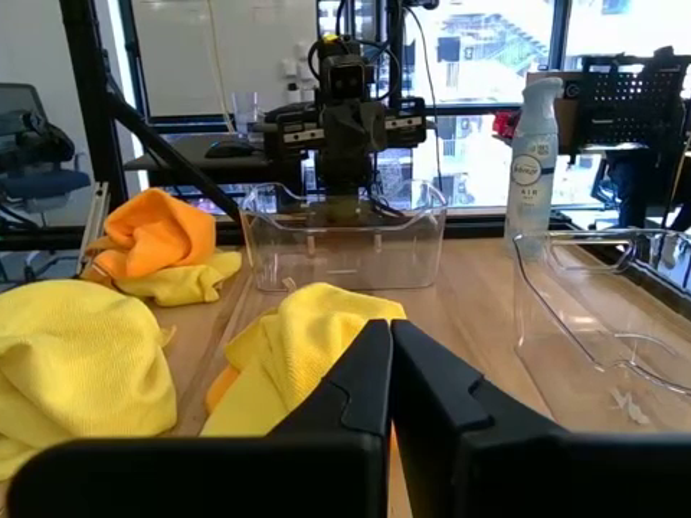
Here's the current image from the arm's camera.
- i need the depth for the spot at (457, 94)
Measure in m. Leave out the unit.
= 3.127
- Tell me which of the spot at (111, 100) and the spot at (160, 259) sits nearer to the lens.
= spot at (160, 259)
- what is distance of the spot at (199, 399) to the camera
Measure in m. Leave out the unit.
= 0.390
- In this picture, how far from the camera is the spot at (503, 412) in m? Leave out the unit.
= 0.064
- I'd like the distance from the camera to the spot at (464, 88). Measure in m. Leave out the unit.
= 3.112
- distance from camera to the spot at (688, 389) in m? Leave out the unit.
= 0.381
- Kindly provide the distance between the spot at (111, 100) and the spot at (464, 88). Measure in m. Leave out the unit.
= 2.827
